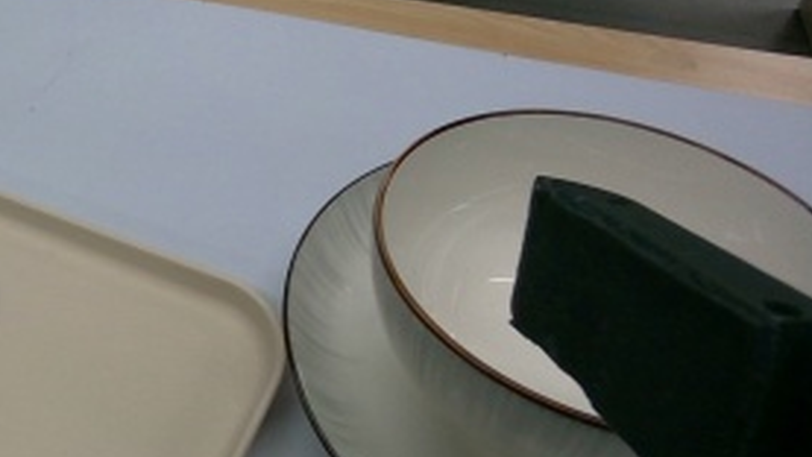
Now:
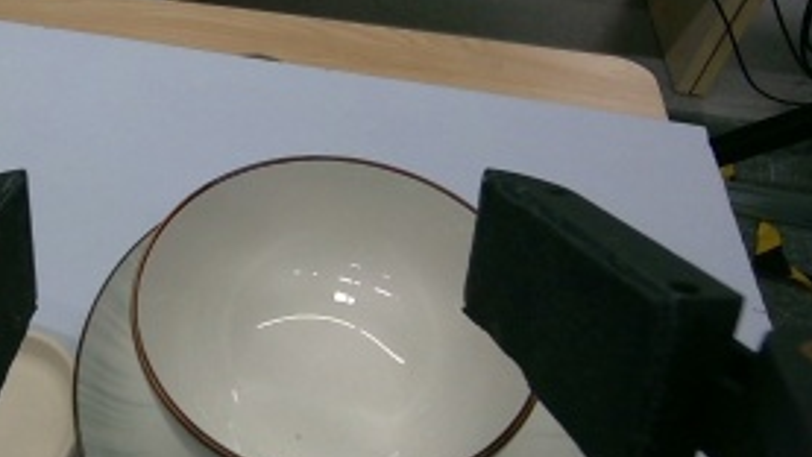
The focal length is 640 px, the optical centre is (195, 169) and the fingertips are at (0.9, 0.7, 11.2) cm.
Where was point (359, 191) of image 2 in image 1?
[606, 149]
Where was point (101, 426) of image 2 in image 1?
[313, 370]
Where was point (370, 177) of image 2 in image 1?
[621, 134]
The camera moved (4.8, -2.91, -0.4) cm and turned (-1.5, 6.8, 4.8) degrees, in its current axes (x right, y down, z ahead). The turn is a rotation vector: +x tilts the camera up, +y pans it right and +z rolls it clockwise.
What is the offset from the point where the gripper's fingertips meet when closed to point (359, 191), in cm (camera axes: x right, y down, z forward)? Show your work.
In image 1: (606, 149)
Lens distortion: small
Without the rotation = (606, 149) rotated by (1.5, -6.8, -4.8) degrees = (503, 105)
Shift in x = 503 - 359 = 144 px
Pixels from centre = 503 - 195 = 308 px
Depth = (focal length × move right - pixels from centre × move ahead) / shift = (640 × 4.8 - 308 × (-0.4)) / 144 = (3072 - (-123.2)) / 144 = 3195.2 / 144 = 22.2 cm
Right of the camera = (x - centre x) × depth / focal length = (359 - 195) × 22.2 / 640 = 5.7 cm
Down from the camera = (y - centre y) × depth / focal length = (191 - 169) × 22.2 / 640 = 0.8 cm
From the fingertips = (right, down, depth) - fingertips = (5.7, 0.8, 22.2) - (0.9, 0.7, 11.2) = (4.8, 0.1, 11.0) cm
Would the fingertips close on that exact spot? no
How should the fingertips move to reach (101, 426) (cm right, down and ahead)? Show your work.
In image 1: (313, 370)
Lens distortion: small
Without the rotation = (313, 370) rotated by (1.5, -6.8, -4.8) degrees = (251, 342)
Shift in x = 251 - 101 = 150 px
Pixels from centre = 251 - 195 = 56 px
Depth = (focal length × move right - pixels from centre × move ahead) / shift = (640 × 4.8 - 56 × (-0.4)) / 150 = (3072 - (-22.4)) / 150 = 3094.4 / 150 = 20.6 cm
Right of the camera = (x - centre x) × depth / focal length = (101 - 195) × 20.6 / 640 = -3.0 cm
Down from the camera = (y - centre y) × depth / focal length = (426 - 169) × 20.6 / 640 = 8.3 cm
From the fingertips = (right, down, depth) - fingertips = (-3.0, 8.3, 20.6) - (0.9, 0.7, 11.2) = (-3.9, 7.6, 9.4) cm
Would the fingertips close on that exact spot? no
